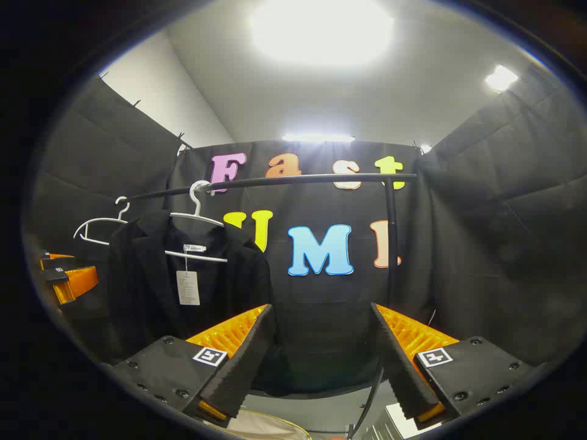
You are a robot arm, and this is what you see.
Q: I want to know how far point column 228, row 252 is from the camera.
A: 16.2 inches.
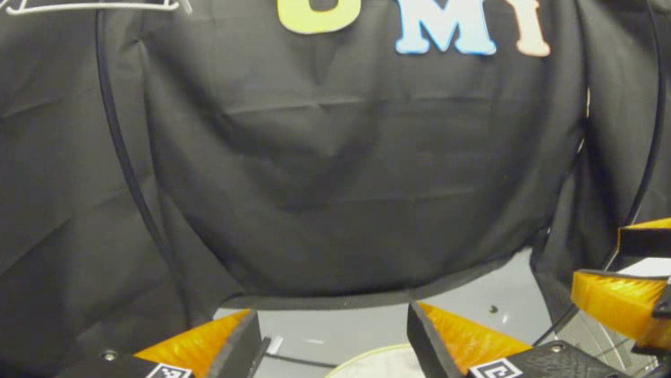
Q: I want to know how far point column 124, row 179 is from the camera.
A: 29.1 inches.
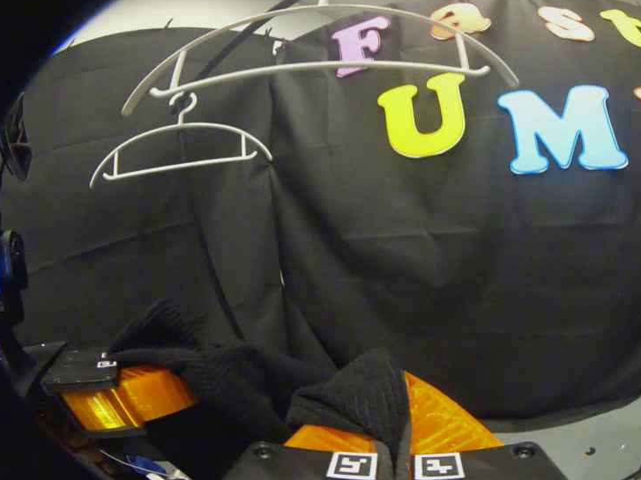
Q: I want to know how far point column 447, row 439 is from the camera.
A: 2.6 inches.
